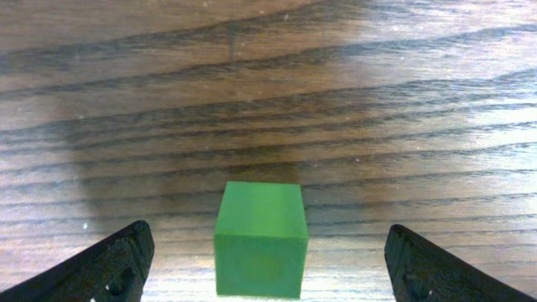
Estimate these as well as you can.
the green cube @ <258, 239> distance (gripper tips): 25 mm
